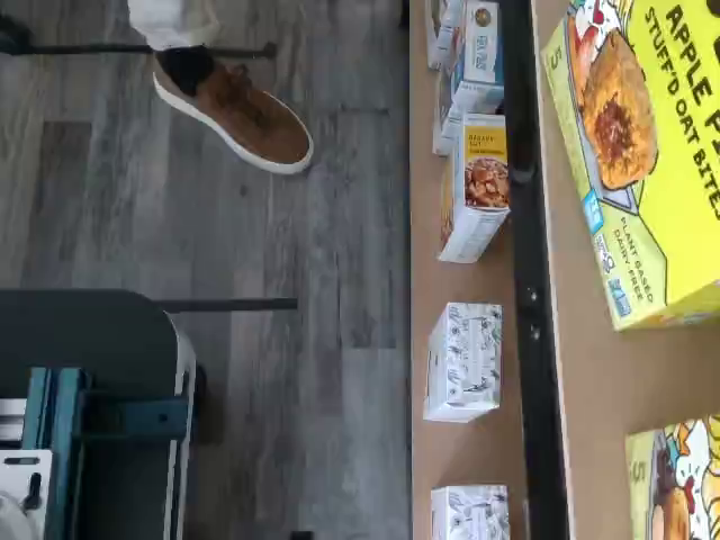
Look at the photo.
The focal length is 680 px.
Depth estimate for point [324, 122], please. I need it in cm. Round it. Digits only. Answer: 112
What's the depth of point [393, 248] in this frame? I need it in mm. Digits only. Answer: 1059
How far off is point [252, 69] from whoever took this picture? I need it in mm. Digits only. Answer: 1138
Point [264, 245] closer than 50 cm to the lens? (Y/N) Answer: N.
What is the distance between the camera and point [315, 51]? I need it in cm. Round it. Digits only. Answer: 115
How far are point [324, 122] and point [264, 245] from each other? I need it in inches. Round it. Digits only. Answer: 9
